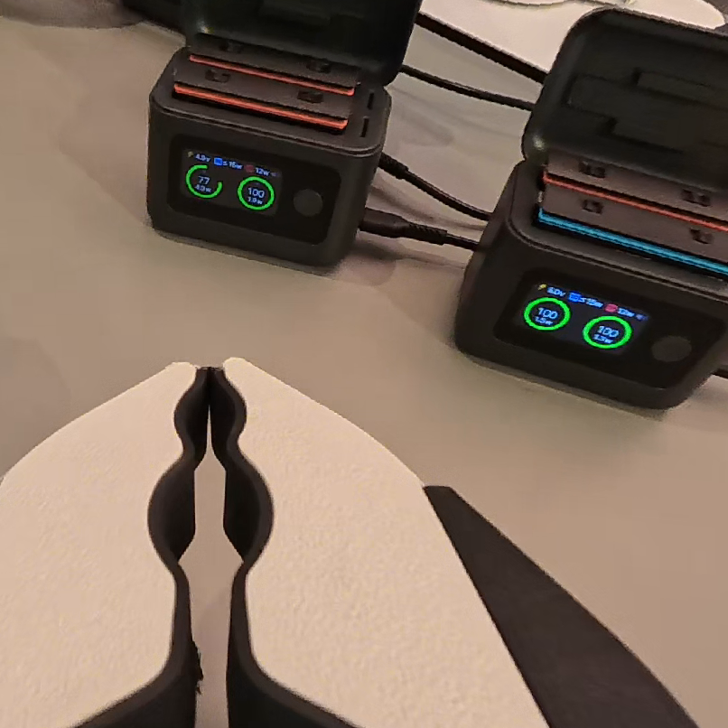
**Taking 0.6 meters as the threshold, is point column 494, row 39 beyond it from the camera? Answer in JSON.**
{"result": false}

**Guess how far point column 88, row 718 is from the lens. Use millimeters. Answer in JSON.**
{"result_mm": 61}

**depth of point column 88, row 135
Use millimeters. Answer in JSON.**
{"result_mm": 290}

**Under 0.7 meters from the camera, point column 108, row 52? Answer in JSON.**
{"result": true}

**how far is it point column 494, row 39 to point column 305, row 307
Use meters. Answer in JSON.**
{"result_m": 0.235}

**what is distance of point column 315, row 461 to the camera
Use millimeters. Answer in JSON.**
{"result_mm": 101}

